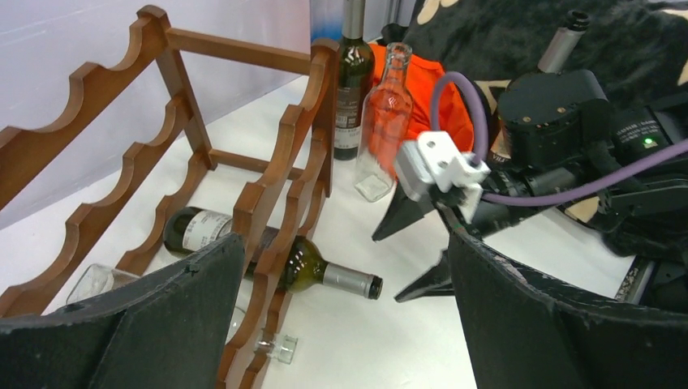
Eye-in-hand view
Q: Suppose a fan blew on the wine rack at x=158, y=42 from the side that faces the centre of the picture. Which way would it get pushed, left or right?
A: left
Q: Should someone push the wine bottle at x=196, y=226 rightward, as the camera sees it, to bring it within the gripper's reach?
A: yes
Q: If the wine bottle at x=196, y=226 were pushed farther away from the gripper in the camera view, which side of the gripper would it end up on, left or right?
A: left
